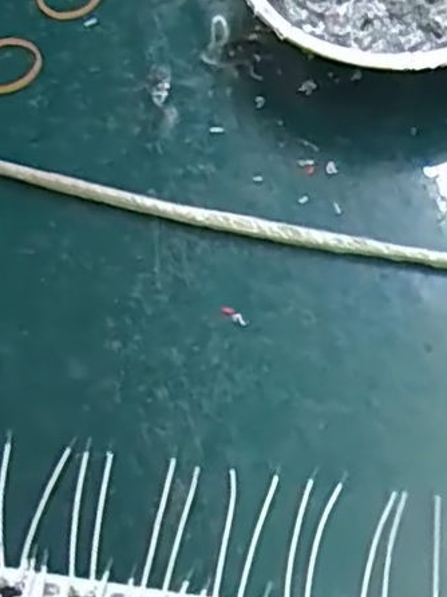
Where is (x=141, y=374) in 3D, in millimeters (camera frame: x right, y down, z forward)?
(-28, 26, 297)

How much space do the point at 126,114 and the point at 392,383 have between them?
0.520ft

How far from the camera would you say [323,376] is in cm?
28.6

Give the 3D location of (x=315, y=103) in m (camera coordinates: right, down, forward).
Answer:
(0.038, -0.081, 0.330)

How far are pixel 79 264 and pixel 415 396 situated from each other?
0.448 ft

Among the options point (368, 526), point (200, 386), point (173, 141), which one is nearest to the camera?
point (368, 526)

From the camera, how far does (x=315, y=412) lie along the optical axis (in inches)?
11.08

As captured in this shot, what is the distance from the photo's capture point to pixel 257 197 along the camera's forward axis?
32.0 centimetres

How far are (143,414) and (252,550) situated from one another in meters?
0.059

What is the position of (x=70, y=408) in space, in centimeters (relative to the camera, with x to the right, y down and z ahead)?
(-5.1, 3.7, 29.5)

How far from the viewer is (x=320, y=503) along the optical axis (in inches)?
10.44

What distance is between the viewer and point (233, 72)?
13.37 inches

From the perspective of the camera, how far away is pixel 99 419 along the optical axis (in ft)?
0.958

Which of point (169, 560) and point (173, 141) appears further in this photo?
point (173, 141)

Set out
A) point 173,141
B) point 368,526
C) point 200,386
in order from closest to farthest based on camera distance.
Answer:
1. point 368,526
2. point 200,386
3. point 173,141

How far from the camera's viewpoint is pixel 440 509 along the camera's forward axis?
0.858ft

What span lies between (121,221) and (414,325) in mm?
121

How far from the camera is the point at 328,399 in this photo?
28.2cm

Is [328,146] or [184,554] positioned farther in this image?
[328,146]

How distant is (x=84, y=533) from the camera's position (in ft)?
0.918

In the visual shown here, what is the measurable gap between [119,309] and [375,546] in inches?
4.79

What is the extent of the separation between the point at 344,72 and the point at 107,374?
0.503ft

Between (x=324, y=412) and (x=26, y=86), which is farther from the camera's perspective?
(x=26, y=86)
